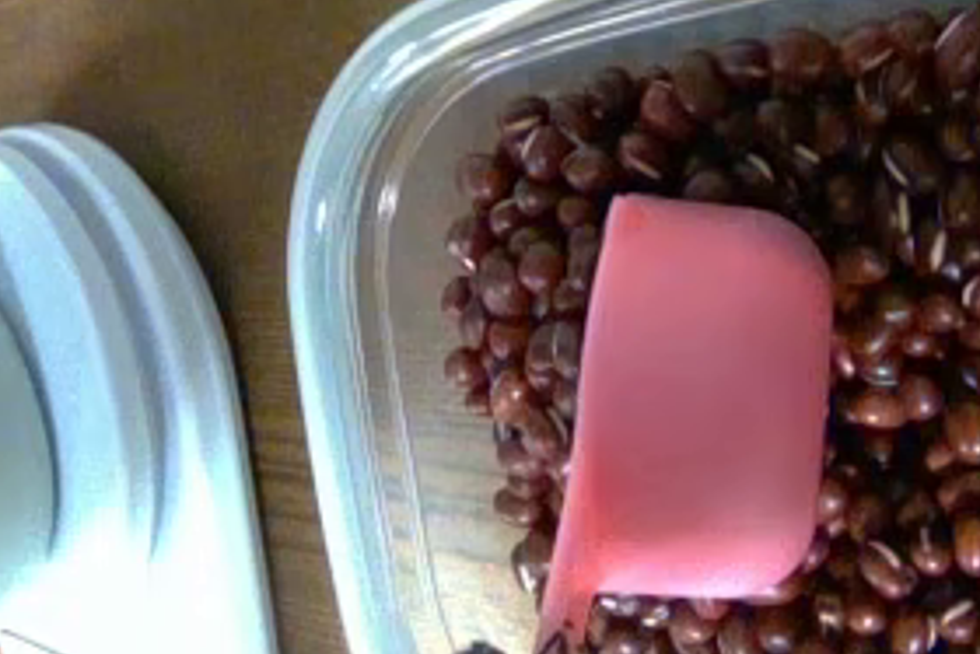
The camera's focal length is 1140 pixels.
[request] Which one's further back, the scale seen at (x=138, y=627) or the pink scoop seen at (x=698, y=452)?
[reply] Looks like the scale.
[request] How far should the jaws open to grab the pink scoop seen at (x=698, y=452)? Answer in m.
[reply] My estimate is 0.026 m.
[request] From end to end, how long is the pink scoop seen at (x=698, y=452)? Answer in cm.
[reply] Around 4.1 cm, longest side.
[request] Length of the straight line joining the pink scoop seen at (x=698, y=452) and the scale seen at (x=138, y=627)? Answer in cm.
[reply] I get 25.5 cm.
